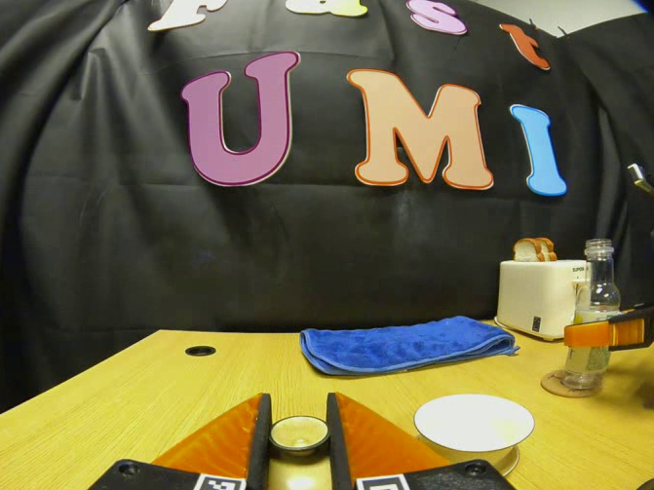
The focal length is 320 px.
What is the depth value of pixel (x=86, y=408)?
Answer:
Approximately 20.7 centimeters.
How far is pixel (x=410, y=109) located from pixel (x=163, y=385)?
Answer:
Approximately 76.2 centimeters.
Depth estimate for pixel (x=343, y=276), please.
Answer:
Approximately 63.0 centimeters.
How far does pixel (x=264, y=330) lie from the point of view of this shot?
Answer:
Approximately 61.8 centimeters.
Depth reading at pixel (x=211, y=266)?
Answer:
Approximately 61.7 centimeters.
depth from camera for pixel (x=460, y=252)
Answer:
Approximately 64.6 centimeters.
